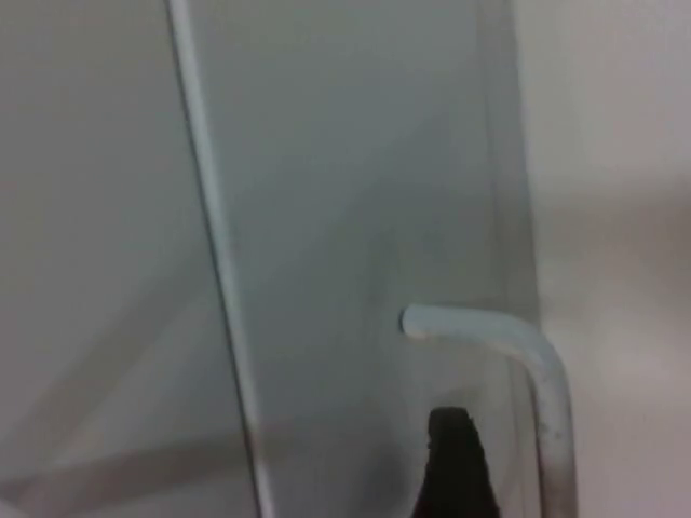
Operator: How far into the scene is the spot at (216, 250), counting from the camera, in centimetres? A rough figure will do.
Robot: 11 centimetres
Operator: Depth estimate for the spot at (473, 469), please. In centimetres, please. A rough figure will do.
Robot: 9 centimetres
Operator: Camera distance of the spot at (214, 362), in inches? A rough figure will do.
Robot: 4 inches
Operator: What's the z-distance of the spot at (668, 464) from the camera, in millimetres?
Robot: 150 millimetres
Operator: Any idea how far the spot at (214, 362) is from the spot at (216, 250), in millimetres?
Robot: 18 millimetres
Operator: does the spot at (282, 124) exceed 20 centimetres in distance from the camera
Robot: No
